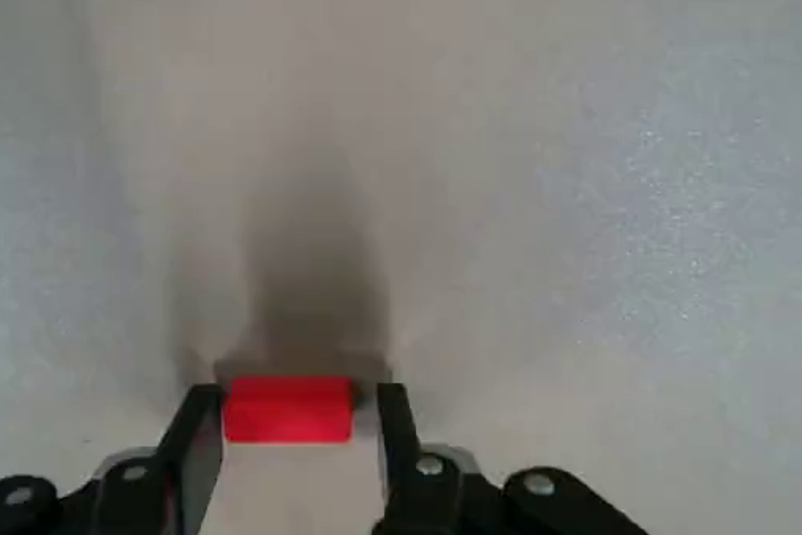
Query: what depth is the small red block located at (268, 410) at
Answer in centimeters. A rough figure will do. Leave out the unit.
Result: 15
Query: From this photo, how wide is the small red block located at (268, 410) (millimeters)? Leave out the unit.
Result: 15
